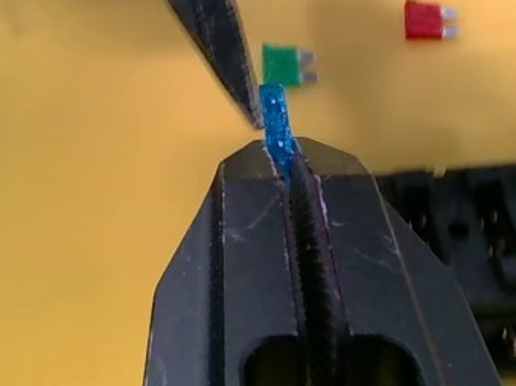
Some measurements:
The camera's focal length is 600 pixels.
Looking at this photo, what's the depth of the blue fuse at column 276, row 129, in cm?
Roughly 10.0 cm from the viewpoint.
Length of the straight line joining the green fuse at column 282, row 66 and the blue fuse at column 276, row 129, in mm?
roughly 117 mm
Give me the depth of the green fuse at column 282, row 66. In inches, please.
Roughly 8.4 in from the viewpoint.
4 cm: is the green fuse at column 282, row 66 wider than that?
nope
